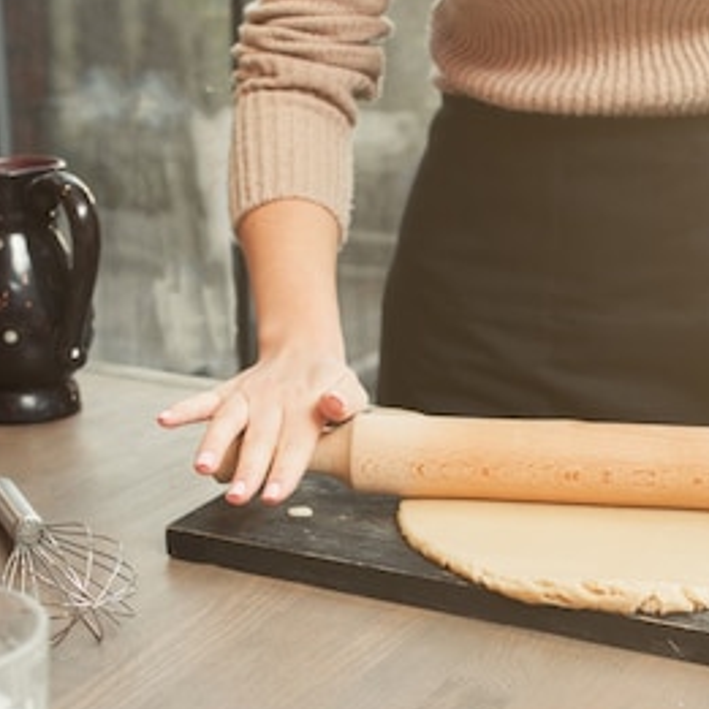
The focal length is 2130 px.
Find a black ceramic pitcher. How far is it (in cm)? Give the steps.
Position in the image: (20, 286)
Edges: (17, 156), (23, 422)
Span in pixels = √((23 − 17)² + (422 − 156)²) = 266 px
Real span ≈ 17.8 cm
Distance = focal length × real span ÷ span in pixels = 2130 × 17.8 ÷ 266 = 142.5 cm
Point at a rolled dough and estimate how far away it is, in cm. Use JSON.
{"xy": [604, 550], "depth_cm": 114.3}
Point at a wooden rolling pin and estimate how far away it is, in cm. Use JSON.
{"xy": [598, 463], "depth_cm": 117.7}
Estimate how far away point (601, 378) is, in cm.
146.6
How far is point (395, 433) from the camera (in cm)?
120.1
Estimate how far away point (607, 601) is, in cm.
108.3
